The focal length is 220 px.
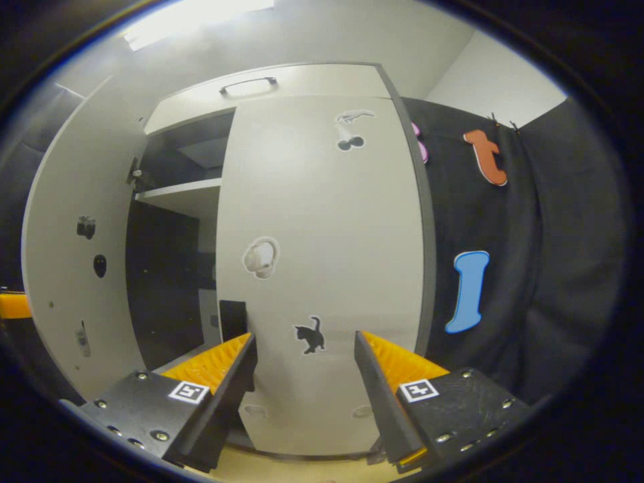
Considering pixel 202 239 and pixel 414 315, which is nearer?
pixel 414 315

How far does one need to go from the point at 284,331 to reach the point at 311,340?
0.118 feet

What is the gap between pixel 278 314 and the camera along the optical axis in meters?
0.240

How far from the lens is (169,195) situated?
31.8 cm

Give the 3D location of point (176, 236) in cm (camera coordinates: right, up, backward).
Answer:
(-37.1, 1.7, -46.2)

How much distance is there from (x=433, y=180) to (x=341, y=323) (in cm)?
55.8

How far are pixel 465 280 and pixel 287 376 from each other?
0.594 m

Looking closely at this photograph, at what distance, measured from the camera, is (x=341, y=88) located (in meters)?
0.277

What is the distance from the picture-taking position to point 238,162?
26.3 cm

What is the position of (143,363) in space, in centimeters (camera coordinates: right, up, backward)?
(-35.5, -28.3, -25.2)

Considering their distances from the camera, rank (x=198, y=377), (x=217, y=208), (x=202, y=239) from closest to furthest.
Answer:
(x=198, y=377), (x=217, y=208), (x=202, y=239)

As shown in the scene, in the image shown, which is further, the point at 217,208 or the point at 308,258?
the point at 217,208

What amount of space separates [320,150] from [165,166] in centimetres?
38.5

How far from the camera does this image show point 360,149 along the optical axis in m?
0.257

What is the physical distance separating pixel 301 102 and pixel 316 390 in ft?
1.577

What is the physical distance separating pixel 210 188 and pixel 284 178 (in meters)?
0.142

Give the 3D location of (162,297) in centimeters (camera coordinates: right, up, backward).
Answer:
(-36.9, -14.7, -38.2)

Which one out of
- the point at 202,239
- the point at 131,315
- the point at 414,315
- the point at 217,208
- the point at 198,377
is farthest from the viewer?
the point at 202,239

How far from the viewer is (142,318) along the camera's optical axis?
30.2 cm

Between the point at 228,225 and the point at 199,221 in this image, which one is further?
the point at 199,221

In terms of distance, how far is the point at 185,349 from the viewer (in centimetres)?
43.4

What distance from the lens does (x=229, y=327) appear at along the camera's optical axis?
0.204m

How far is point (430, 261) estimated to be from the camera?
24.1 centimetres
